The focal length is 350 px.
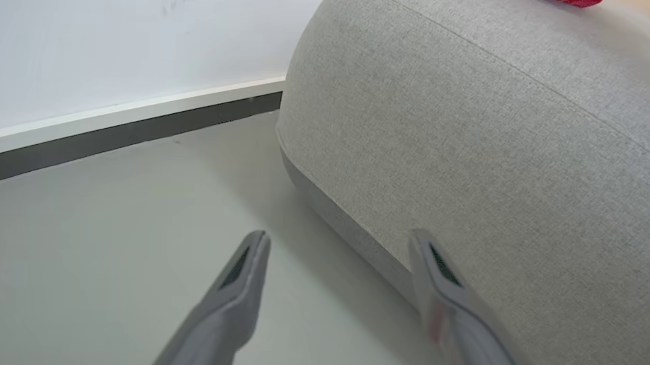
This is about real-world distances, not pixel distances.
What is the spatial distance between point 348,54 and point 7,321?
0.434 meters

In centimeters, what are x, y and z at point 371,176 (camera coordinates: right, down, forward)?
(4.9, -0.6, 36.8)

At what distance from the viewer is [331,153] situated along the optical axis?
1.311 ft

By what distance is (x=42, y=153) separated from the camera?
0.463 meters

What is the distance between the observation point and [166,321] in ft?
1.214

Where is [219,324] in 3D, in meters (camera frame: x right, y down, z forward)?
(-0.022, 0.030, 0.070)

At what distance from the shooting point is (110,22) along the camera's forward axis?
43.7 cm

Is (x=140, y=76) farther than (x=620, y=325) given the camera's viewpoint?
Yes

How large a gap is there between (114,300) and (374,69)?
0.370m

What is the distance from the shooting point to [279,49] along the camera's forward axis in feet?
2.150

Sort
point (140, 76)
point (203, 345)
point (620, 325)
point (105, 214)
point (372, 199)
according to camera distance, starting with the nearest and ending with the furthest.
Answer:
1. point (203, 345)
2. point (620, 325)
3. point (372, 199)
4. point (105, 214)
5. point (140, 76)

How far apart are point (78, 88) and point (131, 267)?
245 millimetres

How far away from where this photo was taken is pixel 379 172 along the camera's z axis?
0.358 m

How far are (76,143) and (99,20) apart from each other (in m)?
0.172

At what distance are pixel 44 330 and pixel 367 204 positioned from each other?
14.06 inches

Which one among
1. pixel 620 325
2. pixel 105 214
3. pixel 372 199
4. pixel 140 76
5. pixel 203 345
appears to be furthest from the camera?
pixel 140 76

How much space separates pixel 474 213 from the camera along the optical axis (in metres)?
0.299

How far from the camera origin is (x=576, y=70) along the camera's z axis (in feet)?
0.899

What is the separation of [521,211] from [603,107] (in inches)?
3.76

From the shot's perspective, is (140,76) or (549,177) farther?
(140,76)

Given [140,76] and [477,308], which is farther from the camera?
[140,76]

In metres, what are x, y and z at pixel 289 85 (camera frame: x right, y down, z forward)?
(-0.043, -0.116, 0.429)

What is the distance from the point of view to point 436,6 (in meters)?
0.322
